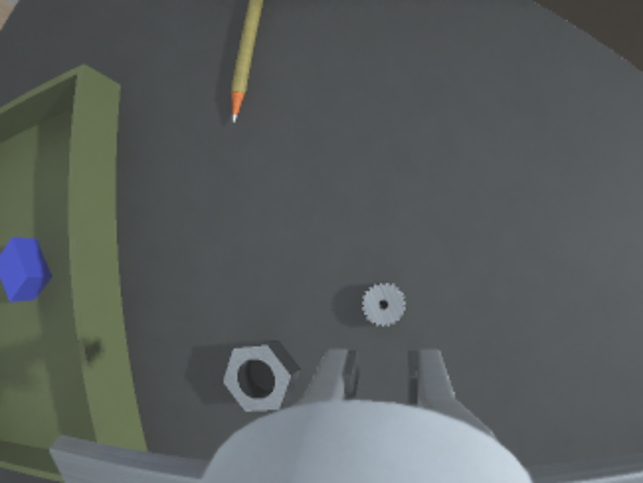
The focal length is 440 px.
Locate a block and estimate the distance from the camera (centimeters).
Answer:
[22,270], 28.7 centimeters

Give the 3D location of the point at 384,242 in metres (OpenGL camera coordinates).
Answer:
(0.037, -0.001, -0.254)

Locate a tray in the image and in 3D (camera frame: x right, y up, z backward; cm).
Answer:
[34, 341], at (-25.0, -7.6, -31.6)

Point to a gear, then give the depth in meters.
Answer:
(392, 303), 0.240 meters

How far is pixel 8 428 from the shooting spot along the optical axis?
1.068 feet

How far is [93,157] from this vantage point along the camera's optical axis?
0.28m

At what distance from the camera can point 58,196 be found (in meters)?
0.32

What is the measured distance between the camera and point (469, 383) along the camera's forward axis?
0.776 ft

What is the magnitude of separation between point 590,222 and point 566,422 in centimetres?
12.5

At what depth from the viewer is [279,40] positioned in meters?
0.28

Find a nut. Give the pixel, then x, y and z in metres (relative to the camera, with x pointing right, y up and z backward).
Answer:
(246, 383), at (-0.048, -0.086, -0.259)

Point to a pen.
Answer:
[246, 46]

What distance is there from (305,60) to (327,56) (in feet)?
0.05

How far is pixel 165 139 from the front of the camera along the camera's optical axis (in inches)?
11.67

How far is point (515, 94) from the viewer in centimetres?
24.2

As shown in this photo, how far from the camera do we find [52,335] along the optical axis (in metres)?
0.31

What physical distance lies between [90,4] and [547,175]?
41.0cm

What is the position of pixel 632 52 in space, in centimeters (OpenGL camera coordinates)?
(47.0, 31.8, -52.4)
